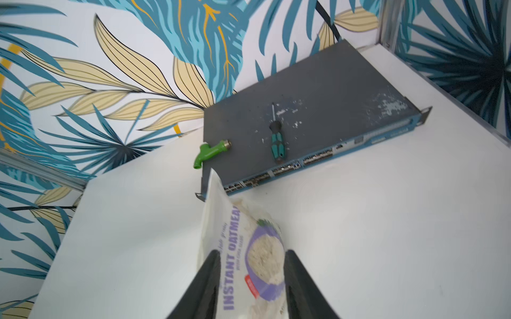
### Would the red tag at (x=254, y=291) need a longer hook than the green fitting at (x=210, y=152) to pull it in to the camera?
no

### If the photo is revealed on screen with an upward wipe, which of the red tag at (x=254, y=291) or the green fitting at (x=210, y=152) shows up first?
the red tag

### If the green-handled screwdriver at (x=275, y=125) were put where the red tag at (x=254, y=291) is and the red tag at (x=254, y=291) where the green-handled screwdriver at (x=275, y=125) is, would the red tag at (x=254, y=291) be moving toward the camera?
no

